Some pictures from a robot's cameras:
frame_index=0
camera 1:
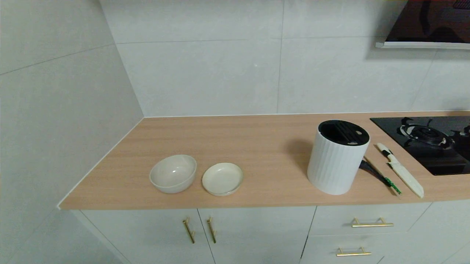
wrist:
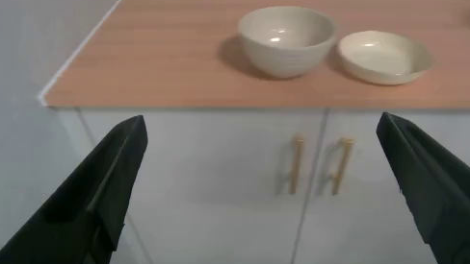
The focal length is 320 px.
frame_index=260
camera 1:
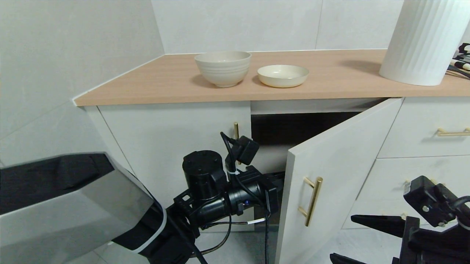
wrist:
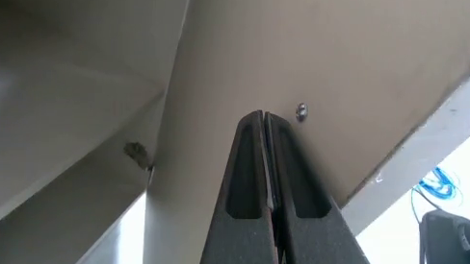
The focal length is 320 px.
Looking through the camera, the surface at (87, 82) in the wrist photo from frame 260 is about 17.8 inches away.
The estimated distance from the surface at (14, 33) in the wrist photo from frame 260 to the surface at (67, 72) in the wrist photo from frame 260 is 4.5 inches.
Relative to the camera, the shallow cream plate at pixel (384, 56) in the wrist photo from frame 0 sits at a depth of 20.6 inches.
